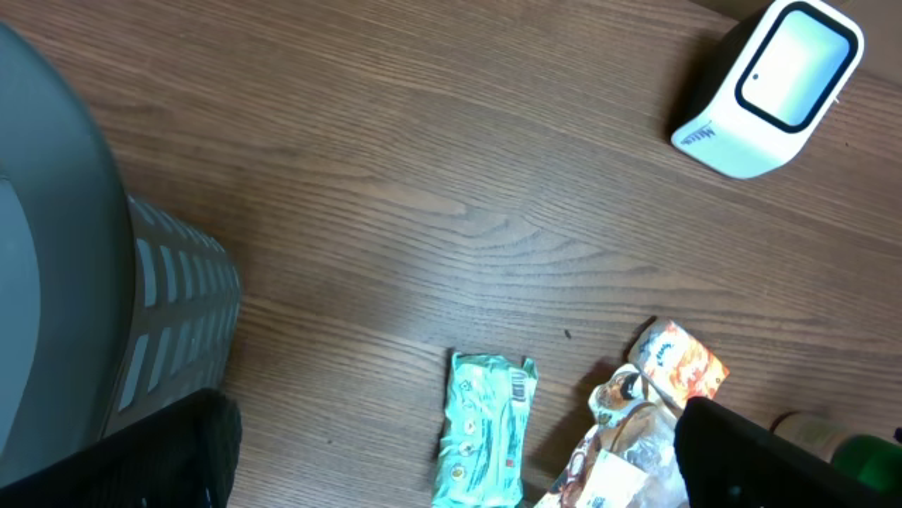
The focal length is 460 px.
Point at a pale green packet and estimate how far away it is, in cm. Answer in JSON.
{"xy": [489, 385], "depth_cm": 36.8}
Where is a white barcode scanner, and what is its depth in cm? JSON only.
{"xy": [787, 57], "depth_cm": 35.8}
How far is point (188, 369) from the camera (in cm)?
22.4
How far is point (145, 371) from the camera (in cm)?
15.9
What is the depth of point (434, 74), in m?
0.396
